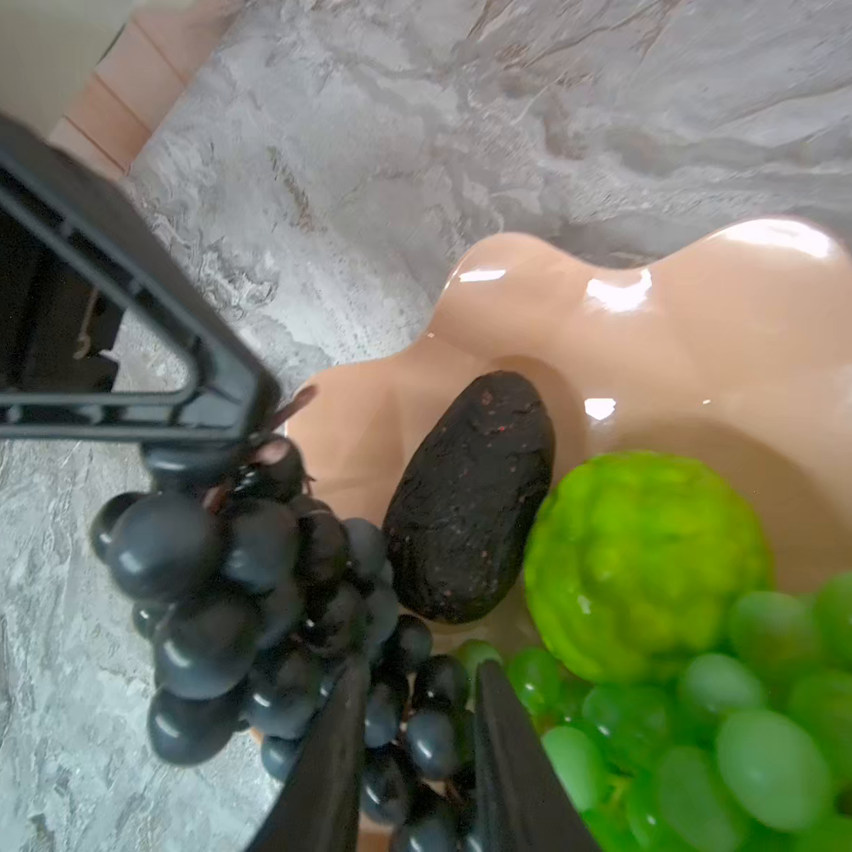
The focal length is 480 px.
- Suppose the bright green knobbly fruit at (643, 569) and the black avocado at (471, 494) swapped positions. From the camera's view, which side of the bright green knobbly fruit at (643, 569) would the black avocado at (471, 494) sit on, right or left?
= right
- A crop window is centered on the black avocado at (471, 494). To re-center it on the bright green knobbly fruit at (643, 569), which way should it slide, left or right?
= right
